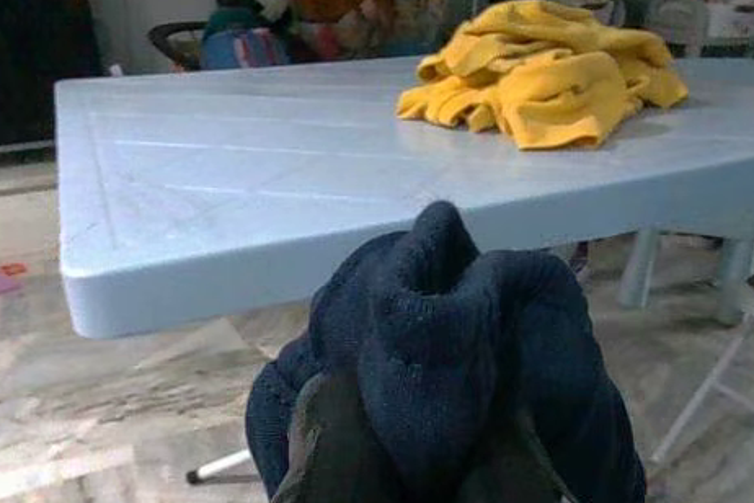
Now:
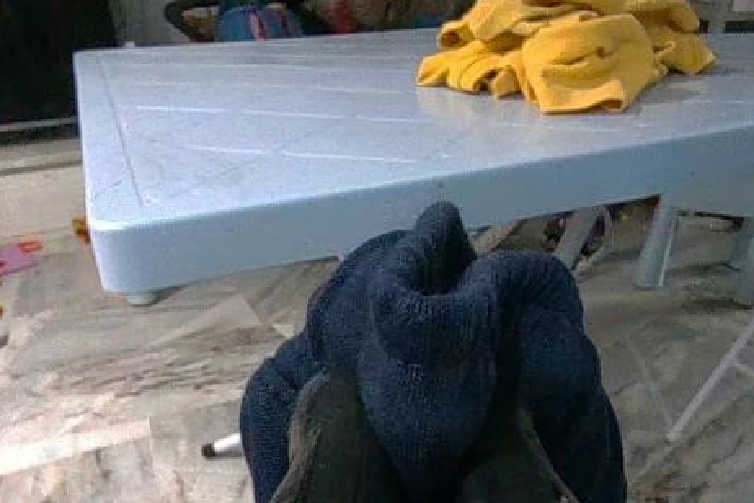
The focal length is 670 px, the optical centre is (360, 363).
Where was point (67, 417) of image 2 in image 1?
[50, 443]
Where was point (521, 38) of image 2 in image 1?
[497, 75]
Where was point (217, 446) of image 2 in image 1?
[202, 472]
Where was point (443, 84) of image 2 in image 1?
[421, 118]
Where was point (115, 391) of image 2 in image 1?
[98, 416]
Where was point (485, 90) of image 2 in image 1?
[463, 125]
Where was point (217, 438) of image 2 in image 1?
[202, 464]
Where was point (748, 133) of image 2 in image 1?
[720, 170]
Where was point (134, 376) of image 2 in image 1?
[118, 401]
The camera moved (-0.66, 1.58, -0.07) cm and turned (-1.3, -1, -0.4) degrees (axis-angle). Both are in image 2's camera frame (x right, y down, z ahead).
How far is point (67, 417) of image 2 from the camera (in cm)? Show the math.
Match in image 1: (50, 443)
Lens distortion: small
With the camera's turn undone = (50, 443) rotated by (1.3, 1, 0.4) degrees = (64, 425)
Shift in y = 425 - 417 = 8 px, too small to triangulate
Depth by eye: about 135.8 cm
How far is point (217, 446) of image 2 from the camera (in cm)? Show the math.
Match in image 1: (202, 472)
Lens distortion: small
With the camera's turn undone = (202, 472) rotated by (1.3, 1, 0.4) degrees = (214, 455)
Shift in y = 455 - 446 = 9 px, too small to triangulate
Depth by eye: about 122.6 cm
